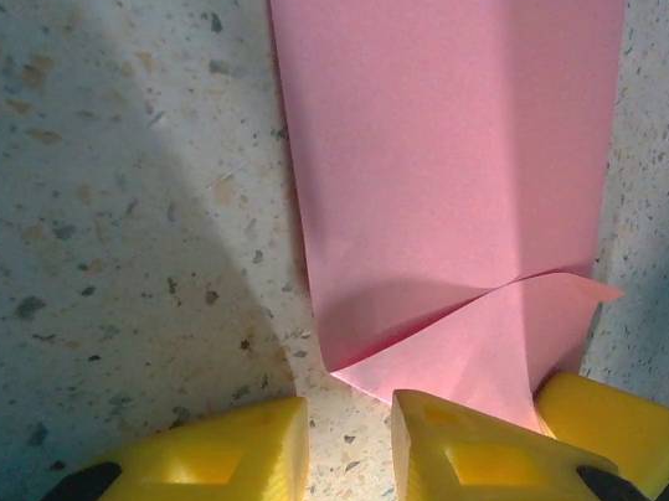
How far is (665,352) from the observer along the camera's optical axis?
212 millimetres

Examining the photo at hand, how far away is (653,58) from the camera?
5.45 inches

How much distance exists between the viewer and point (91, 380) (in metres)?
0.068

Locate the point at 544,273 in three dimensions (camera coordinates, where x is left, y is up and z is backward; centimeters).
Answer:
(-5.8, -0.6, -13.2)

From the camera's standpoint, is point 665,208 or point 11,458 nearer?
point 11,458

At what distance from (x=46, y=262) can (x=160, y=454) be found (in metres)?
0.030

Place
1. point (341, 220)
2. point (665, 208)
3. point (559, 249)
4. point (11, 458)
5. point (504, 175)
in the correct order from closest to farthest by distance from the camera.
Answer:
point (11, 458)
point (341, 220)
point (504, 175)
point (559, 249)
point (665, 208)

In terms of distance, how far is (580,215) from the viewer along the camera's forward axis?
0.136m

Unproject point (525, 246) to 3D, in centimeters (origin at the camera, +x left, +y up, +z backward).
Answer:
(-4.9, 0.1, -12.3)

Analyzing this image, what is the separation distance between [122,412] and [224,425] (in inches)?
0.59

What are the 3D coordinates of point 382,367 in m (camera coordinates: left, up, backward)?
(-0.010, -0.025, -0.103)

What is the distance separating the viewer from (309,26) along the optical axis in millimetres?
73

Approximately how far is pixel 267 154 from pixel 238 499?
0.048 m

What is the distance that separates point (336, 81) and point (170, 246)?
3.7cm

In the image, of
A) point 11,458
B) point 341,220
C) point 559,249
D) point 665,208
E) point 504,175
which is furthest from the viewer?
point 665,208

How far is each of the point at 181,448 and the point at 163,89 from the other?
0.166ft

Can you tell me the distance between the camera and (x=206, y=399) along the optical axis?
0.080 m

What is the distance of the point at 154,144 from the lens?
0.213ft

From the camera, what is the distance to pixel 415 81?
8.8 centimetres

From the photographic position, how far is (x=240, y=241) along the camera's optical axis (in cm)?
7.6

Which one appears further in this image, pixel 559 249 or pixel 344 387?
pixel 559 249

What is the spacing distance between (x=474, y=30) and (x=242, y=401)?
83 mm

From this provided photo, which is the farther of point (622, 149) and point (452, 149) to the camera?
point (622, 149)
